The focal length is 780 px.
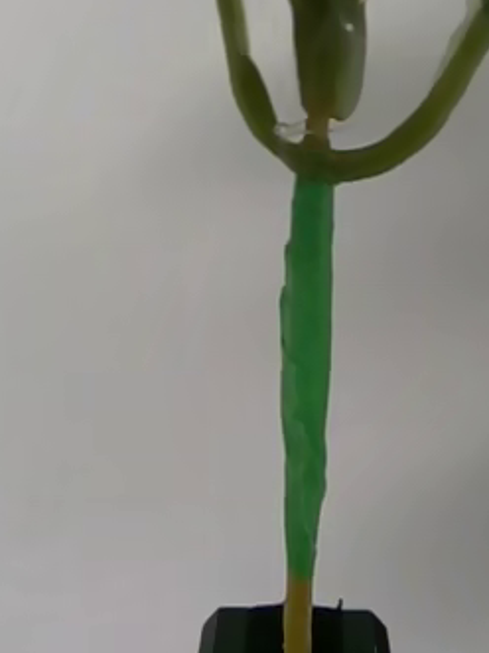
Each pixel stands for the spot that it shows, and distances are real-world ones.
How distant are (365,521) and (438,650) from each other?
61 millimetres

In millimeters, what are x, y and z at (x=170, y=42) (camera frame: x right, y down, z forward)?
(-24, -93, 247)

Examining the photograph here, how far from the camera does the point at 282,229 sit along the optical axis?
26.2 cm

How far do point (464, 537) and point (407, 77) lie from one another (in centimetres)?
16.8

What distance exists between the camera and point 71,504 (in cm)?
29.1

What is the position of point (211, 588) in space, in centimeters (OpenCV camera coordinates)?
(-1.1, 9.6, 29.8)

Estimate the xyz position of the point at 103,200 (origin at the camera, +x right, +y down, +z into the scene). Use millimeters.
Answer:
(-47, -43, 261)

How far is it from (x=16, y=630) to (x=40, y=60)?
207 mm

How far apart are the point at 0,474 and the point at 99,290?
77mm

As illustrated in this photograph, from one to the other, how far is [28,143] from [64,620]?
0.175 m

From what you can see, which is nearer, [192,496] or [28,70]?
[28,70]

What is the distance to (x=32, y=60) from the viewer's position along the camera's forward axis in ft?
0.819

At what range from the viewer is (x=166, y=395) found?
0.278 m

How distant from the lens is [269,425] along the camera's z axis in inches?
11.00

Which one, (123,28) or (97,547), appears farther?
(97,547)

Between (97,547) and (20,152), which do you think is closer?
(20,152)

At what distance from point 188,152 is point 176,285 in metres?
0.045

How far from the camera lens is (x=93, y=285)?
0.269 m

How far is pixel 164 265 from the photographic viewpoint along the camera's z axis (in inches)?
10.48

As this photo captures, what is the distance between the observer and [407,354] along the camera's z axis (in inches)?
10.69

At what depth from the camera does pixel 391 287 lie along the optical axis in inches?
10.45
